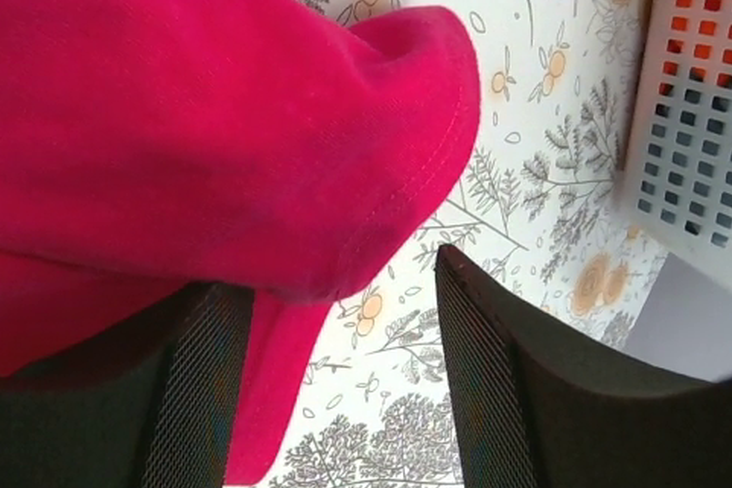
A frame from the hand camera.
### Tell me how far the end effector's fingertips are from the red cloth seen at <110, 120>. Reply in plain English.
The red cloth seen at <110, 120> lies roughly 67 mm from the fingertips.

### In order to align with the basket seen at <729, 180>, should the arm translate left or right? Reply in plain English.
The lateral correction needed for the basket is to the right.

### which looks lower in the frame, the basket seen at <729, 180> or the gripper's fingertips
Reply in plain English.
In the frame, the gripper's fingertips appear lower than the basket seen at <729, 180>.

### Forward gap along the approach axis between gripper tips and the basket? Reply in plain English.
Projected onto the approach axis, the distance from the fingertips to the basket comes to 91 mm.

